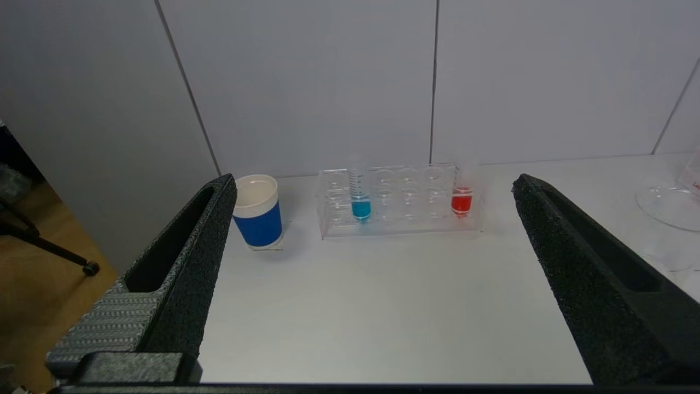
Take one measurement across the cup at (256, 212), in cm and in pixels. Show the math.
Actual size: about 11.2 cm
Endpoints: (252, 175), (260, 249)
Size in the image = sqrt((260 - 252)^2 + (249 - 175)^2) = 74 px
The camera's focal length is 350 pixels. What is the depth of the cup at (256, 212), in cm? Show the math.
Depth = focal length * actual size / size in the image = 350 * 11.2 / 74 = 53.0 cm
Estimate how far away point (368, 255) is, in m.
0.502
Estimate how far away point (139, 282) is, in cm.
7.8
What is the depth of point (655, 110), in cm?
58.0
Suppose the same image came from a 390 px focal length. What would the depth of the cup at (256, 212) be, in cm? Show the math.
Depth = focal length * actual size / size in the image = 390 * 11.2 / 74 = 59.0 cm
